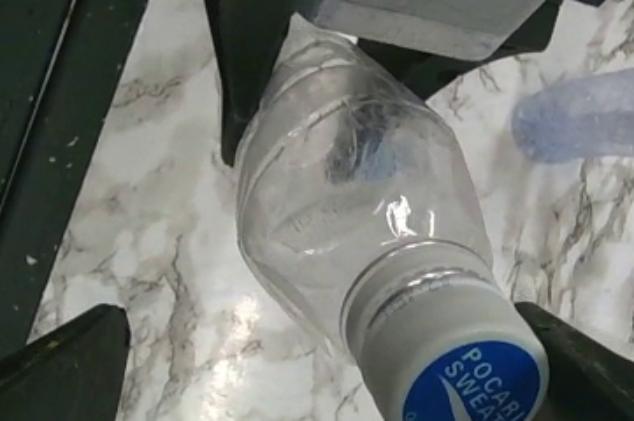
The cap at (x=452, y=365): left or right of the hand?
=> right
